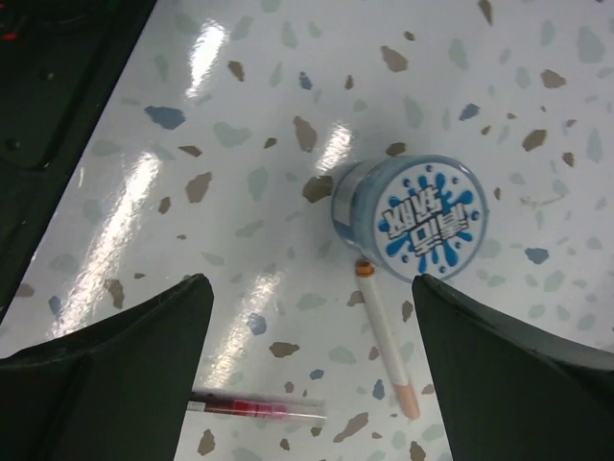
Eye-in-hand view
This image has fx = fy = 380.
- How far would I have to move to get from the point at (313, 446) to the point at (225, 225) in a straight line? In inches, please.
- 6.7 inches
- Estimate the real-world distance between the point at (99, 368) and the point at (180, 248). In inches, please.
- 6.4 inches
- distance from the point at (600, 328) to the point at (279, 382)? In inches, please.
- 10.4 inches
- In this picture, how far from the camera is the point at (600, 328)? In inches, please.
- 12.0 inches
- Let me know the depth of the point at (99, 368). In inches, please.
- 2.9 inches
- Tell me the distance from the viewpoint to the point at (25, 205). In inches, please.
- 8.2 inches
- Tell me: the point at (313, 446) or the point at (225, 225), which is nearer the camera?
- The point at (225, 225)
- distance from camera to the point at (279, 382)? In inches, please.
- 10.1 inches
